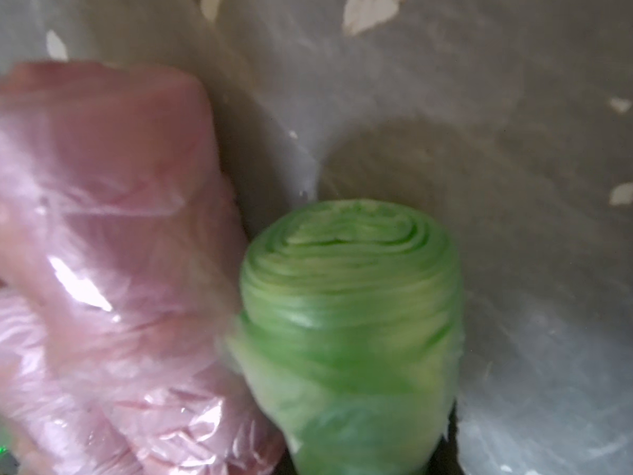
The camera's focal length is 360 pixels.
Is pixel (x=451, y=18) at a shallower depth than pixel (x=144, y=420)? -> yep
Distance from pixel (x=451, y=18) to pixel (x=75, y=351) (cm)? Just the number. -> 8.6
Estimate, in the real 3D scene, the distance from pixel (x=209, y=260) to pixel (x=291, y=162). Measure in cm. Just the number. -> 2.7
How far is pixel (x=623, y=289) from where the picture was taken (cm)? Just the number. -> 6.5
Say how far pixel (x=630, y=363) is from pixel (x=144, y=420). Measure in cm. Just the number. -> 10.7
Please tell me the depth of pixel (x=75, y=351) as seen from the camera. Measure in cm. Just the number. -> 7.1
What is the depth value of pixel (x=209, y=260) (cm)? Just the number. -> 6.8
